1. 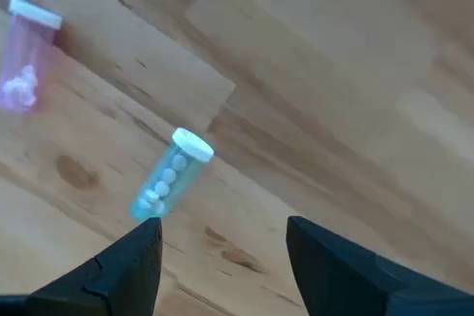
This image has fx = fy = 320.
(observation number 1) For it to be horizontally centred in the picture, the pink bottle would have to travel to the right.
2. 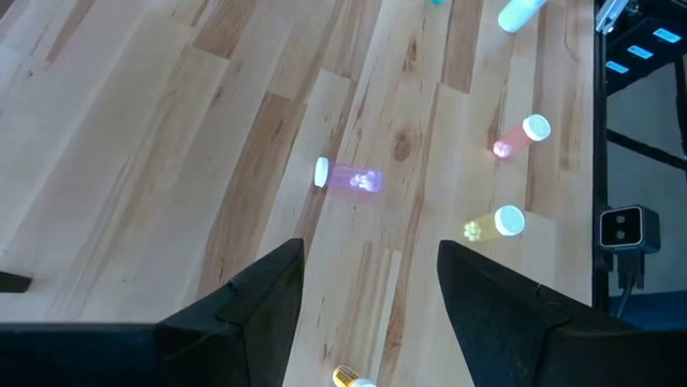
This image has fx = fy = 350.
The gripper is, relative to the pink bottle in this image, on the left.
